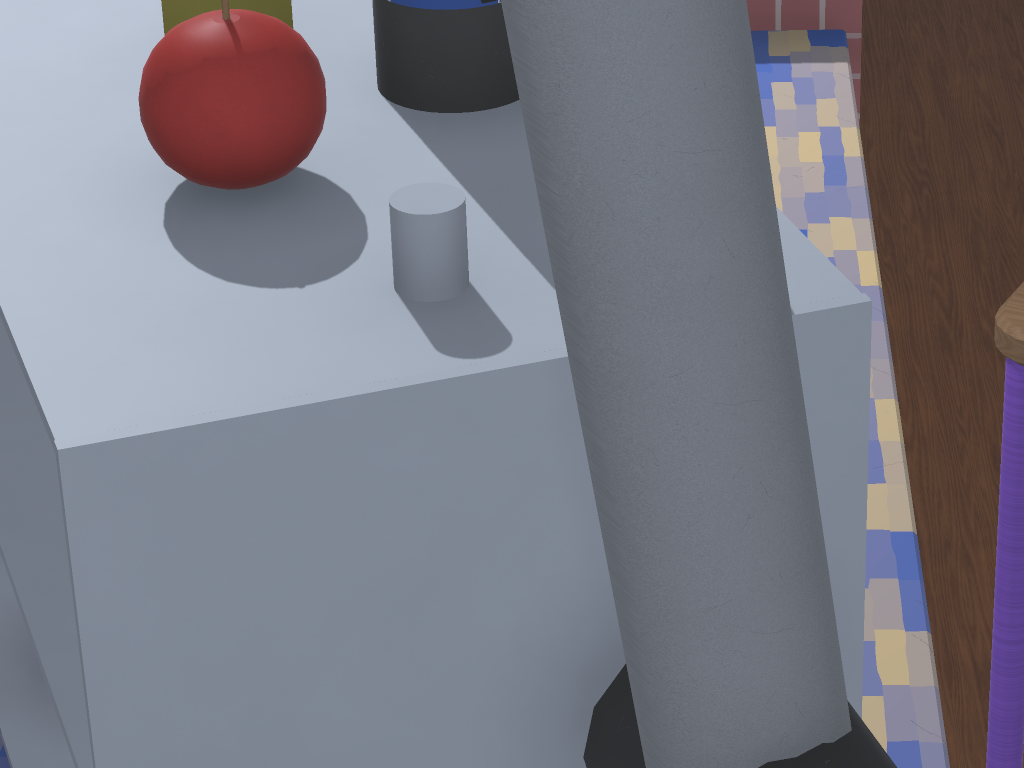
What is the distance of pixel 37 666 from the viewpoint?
1.32 m

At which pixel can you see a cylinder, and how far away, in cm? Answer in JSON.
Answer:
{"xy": [429, 242], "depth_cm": 96.1}

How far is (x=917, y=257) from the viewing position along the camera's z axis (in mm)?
3338

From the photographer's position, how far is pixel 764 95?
1.86 m

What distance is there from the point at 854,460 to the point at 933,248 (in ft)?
7.88

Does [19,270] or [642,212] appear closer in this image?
[642,212]

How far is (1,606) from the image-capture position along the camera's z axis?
1.36 m

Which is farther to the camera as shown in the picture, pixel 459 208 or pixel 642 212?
pixel 459 208

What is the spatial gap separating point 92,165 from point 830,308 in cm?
28.0

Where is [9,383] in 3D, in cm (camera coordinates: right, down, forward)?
(-20.4, 0.0, 124.0)

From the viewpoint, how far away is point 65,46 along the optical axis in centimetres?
117.6

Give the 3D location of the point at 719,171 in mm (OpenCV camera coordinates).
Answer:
(55, -56, 808)

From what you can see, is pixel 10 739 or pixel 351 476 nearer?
pixel 351 476

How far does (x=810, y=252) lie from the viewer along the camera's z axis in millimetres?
994

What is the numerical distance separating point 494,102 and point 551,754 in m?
0.25

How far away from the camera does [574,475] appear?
0.95m

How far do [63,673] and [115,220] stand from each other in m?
0.16

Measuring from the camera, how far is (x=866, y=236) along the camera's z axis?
168.0 centimetres
